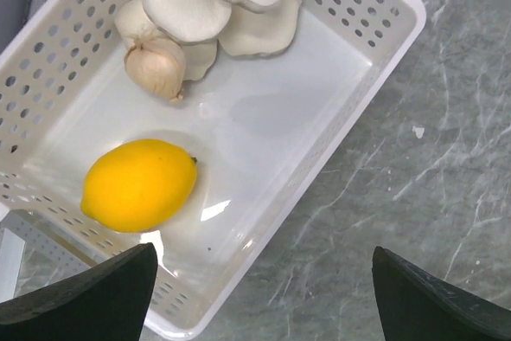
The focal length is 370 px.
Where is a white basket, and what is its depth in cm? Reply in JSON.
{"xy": [54, 106], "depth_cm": 30.1}
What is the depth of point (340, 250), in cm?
33.9
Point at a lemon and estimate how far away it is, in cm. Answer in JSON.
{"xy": [141, 177], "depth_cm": 26.3}
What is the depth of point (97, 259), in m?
0.258
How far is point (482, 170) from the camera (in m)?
0.356
